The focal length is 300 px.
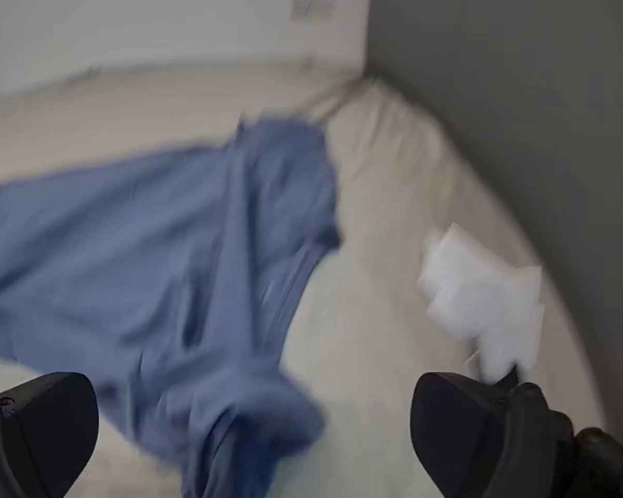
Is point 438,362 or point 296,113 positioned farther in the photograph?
point 296,113

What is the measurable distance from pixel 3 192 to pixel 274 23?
3.940ft

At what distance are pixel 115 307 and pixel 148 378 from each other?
0.305 ft

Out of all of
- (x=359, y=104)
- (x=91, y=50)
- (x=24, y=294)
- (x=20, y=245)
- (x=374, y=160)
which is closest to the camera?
(x=24, y=294)

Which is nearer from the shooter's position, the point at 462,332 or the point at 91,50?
the point at 462,332

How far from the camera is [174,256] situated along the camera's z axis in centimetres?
31.2

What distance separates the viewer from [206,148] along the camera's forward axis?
481 millimetres

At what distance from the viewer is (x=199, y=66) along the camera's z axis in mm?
941

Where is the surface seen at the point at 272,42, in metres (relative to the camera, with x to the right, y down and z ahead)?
(-0.135, -0.912, 1.099)

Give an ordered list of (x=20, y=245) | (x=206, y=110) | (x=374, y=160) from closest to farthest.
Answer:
(x=20, y=245)
(x=374, y=160)
(x=206, y=110)

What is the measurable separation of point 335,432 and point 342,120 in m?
0.612

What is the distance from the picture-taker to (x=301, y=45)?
1126 mm

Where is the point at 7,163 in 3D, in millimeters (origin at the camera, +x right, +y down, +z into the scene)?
(-683, -199, 405)

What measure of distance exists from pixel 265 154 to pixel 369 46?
975 mm

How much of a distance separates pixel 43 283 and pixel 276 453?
1.030 feet

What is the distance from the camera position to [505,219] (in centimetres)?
45.5

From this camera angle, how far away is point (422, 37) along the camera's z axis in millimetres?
654

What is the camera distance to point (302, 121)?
594mm

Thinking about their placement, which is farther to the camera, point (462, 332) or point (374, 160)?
point (374, 160)

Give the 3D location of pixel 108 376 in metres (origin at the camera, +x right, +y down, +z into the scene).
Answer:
(-0.169, 0.114, 0.199)

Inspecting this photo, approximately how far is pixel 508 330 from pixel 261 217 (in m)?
0.317

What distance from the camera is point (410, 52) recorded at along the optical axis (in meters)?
0.743

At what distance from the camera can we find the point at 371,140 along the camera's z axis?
0.580m
